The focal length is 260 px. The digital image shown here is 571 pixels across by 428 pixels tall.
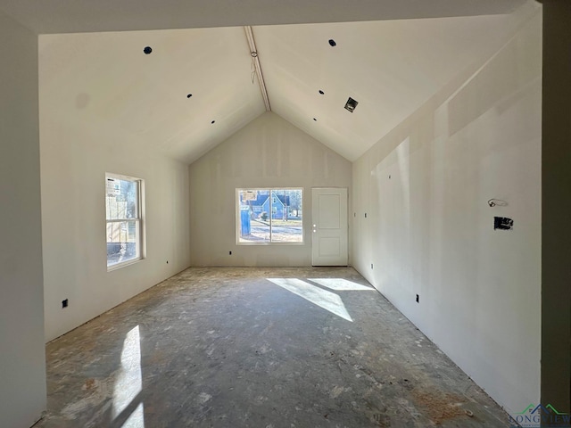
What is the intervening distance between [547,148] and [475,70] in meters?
1.08

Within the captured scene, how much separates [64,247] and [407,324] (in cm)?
430

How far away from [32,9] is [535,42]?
2.99 m

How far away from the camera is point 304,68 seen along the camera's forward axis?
3.86 m

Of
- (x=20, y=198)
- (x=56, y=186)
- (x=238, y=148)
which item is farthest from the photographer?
(x=238, y=148)

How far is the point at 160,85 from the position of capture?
3627mm

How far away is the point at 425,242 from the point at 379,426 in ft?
6.27

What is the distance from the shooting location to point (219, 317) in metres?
3.61

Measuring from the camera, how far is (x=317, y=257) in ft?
22.5

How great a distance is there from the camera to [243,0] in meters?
1.49

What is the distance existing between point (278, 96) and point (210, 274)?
13.9ft

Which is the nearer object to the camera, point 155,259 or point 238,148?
point 155,259

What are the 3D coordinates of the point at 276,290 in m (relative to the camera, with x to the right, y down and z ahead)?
(-0.17, 1.40, 4.86)

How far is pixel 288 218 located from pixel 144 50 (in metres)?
4.82

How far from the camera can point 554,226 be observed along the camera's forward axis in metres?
1.38

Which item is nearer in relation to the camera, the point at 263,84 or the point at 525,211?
the point at 525,211

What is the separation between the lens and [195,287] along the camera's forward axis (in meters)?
5.07

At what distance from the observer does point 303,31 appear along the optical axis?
3.07 metres

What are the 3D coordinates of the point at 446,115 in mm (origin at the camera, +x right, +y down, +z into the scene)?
(1554, -951, 2551)

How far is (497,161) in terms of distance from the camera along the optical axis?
6.30ft

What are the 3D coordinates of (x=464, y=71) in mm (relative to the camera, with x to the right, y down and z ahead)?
(1530, -1217, 2262)

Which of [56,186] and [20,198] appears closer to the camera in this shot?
[20,198]

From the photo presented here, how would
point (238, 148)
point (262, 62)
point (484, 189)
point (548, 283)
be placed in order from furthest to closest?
point (238, 148) → point (262, 62) → point (484, 189) → point (548, 283)
